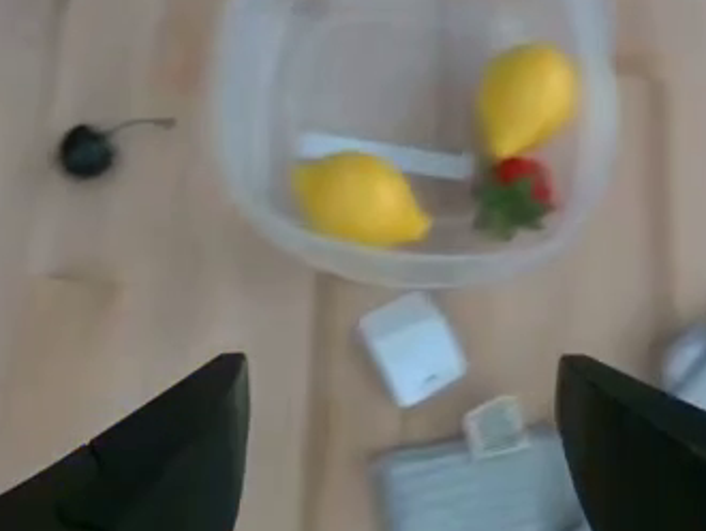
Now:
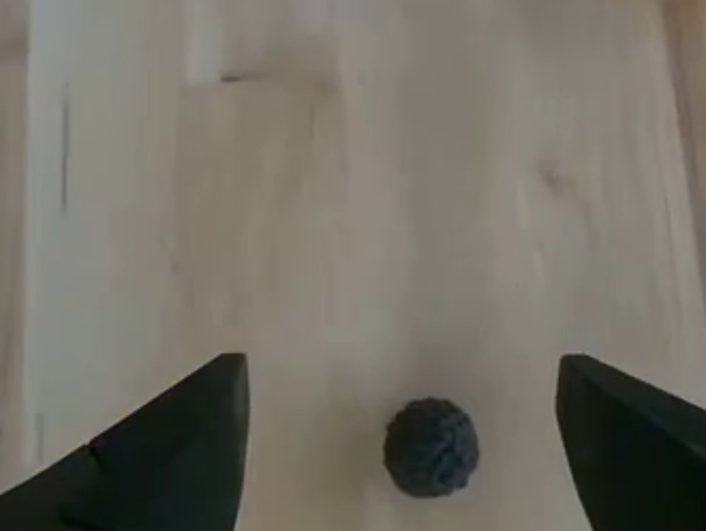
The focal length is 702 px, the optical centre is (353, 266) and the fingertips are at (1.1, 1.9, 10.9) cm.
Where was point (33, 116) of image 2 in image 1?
out of view
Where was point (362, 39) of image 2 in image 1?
[139, 268]
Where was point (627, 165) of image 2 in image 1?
[278, 368]
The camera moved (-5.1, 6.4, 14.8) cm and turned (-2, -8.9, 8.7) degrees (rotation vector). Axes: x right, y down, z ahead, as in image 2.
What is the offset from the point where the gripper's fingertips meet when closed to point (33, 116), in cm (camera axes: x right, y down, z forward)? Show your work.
In image 1: out of view, so can't triangulate
Depth ~ 20.2 cm
Right of the camera = (x - centre x) * depth / focal length = (33 - 353) * 20.2 / 702 = -9.2 cm
Down from the camera = (y - centre y) * depth / focal length = (116 - 266) * 20.2 / 702 = -4.3 cm
Offset = (right, down, depth) - fingertips = (-9.2, -4.3, 20.2) - (1.1, 1.9, 10.9) = (-10.3, -6.2, 9.3) cm
Would the fingertips close on that exact spot? no
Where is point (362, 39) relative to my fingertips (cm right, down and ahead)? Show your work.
In image 1: (139, 268)
Lens distortion: small
Corrected for the turn = (139, 268) rotated by (2, 8.9, -8.7) degrees = (254, 267)
Shift in y = 267 - 39 = 228 px
Pixels from centre = 267 - 266 = 1 px
Depth = (focal length * move down - pixels from centre * move ahead) / shift = (702 * 6.4 - 1 * 14.8) / 228 = (4492.8 - 14.8) / 228 = 4478 / 228 = 19.6 cm
Right of the camera = (x - centre x) * depth / focal length = (362 - 353) * 19.6 / 702 = 0.3 cm
Down from the camera = (y - centre y) * depth / focal length = (39 - 266) * 19.6 / 702 = -6.3 cm
Offset = (right, down, depth) - fingertips = (0.3, -6.3, 19.6) - (1.1, 1.9, 10.9) = (-0.8, -8.2, 8.7) cm
Would the fingertips close on that exact spot? no
